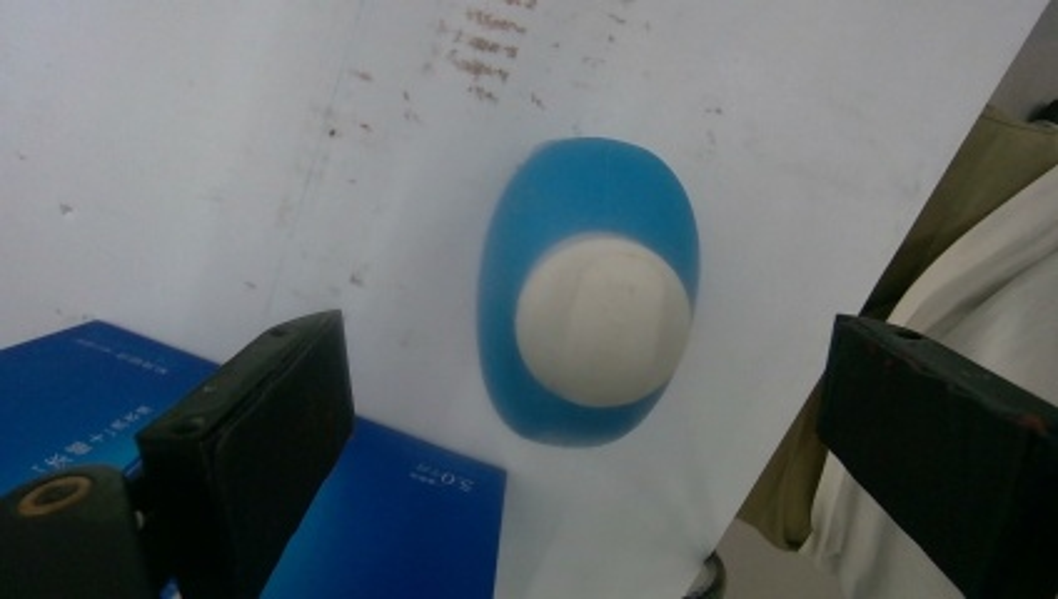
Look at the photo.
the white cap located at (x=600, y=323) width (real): 3.2 centimeters
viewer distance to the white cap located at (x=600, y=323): 9.2 centimeters
